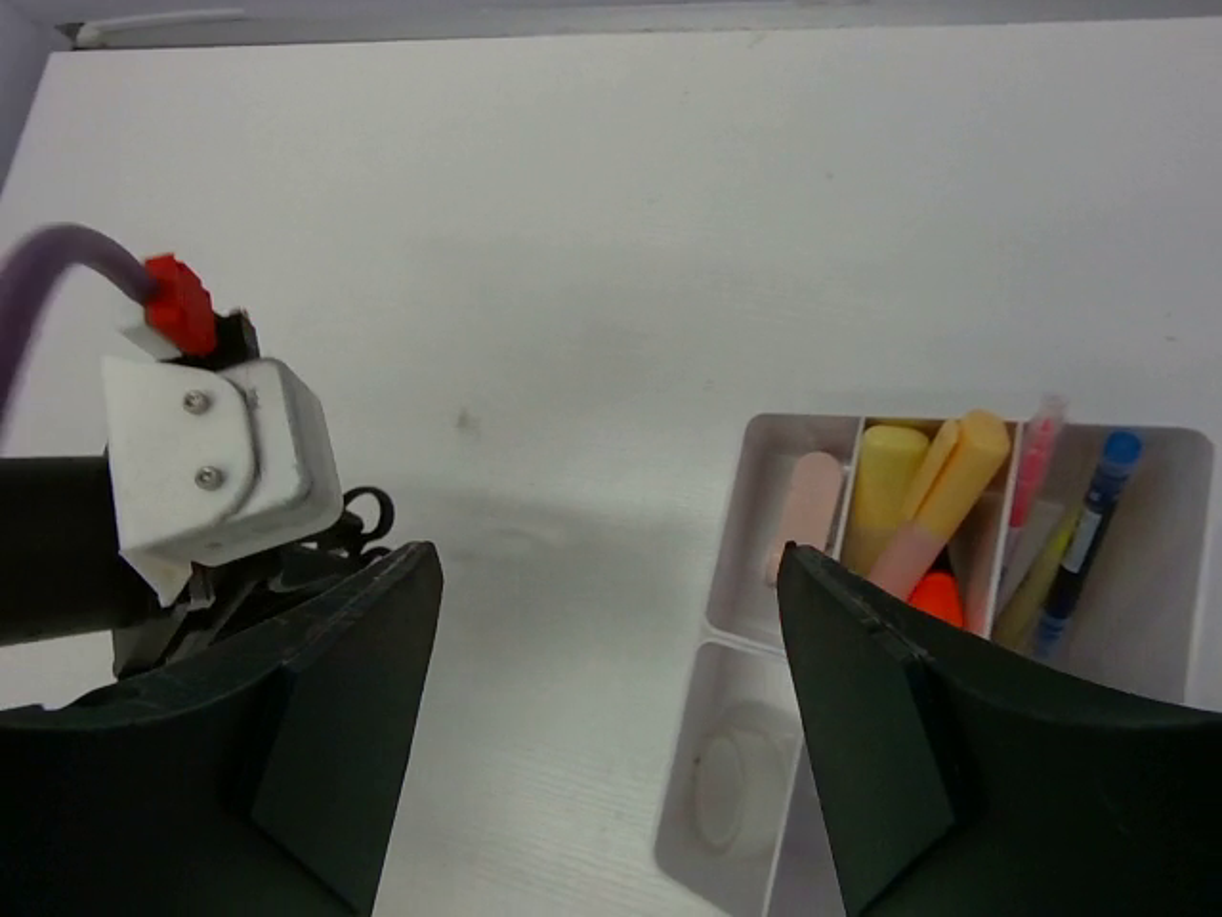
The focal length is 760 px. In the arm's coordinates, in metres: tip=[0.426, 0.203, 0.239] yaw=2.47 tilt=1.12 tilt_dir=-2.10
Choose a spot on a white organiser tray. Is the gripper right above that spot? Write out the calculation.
White organiser tray: at (737, 558)
Going straight down, the gripper lands at: (747, 607)
Error right in the picture: about -0.001 m
Error up in the picture: about 0.020 m
Picture right, in the arm's axes = (cos(yaw), sin(yaw)) = (cos(2.47), sin(2.47)) = (-0.783, 0.622)
Picture up, in the arm's axes = (-sin(yaw), cos(yaw)) = (-0.622, -0.783)
Move = error right * picture right + error up * picture up = -0.001 * (-0.783, 0.622) + 0.020 * (-0.622, -0.783) = (-0.012, -0.016) m
New position = tip + move = (0.426, 0.203) + (-0.012, -0.016) = (0.414, 0.187) m
Length of the move = sqrt((-0.012)^2 + (-0.016)^2) = 0.02000 m
Lined up (within 0.02 m)? 0.02000 >= 0.02, so no
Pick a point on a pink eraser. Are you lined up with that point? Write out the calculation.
Pink eraser: at (812, 507)
Going straight down, the gripper lands at: (747, 607)
Error right in the picture: about 0.034 m
Error up in the picture: about 0.041 m
Picture right, in the arm's axes = (cos(yaw), sin(yaw)) = (cos(2.47), sin(2.47)) = (-0.783, 0.622)
Picture up, in the arm's axes = (-sin(yaw), cos(yaw)) = (-0.622, -0.783)
Move = error right * picture right + error up * picture up = 0.034 * (-0.783, 0.622) + 0.041 * (-0.622, -0.783) = (-0.052, -0.011) m
New position = tip + move = (0.426, 0.203) + (-0.052, -0.011) = (0.374, 0.192) m
Length of the move = sqrt((-0.052)^2 + (-0.011)^2) = 0.053 m
Lined up (within 0.02 m)? 0.053 >= 0.02, so no
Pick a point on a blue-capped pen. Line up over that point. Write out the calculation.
Blue-capped pen: at (1100, 501)
Going straight down, the gripper lands at: (747, 607)
Error right in the picture: about 0.127 m
Error up in the picture: about 0.027 m
Picture right, in the arm's axes = (cos(yaw), sin(yaw)) = (cos(2.47), sin(2.47)) = (-0.783, 0.622)
Picture up, in the arm's axes = (-sin(yaw), cos(yaw)) = (-0.622, -0.783)
Move = error right * picture right + error up * picture up = 0.127 * (-0.783, 0.622) + 0.027 * (-0.622, -0.783) = (-0.116, 0.058) m
New position = tip + move = (0.426, 0.203) + (-0.116, 0.058) = (0.310, 0.261) m
Length of the move = sqrt((-0.116)^2 + 0.058^2) = 0.130 m
Lined up before the move (within 0.02 m)? 0.130 >= 0.02, so no
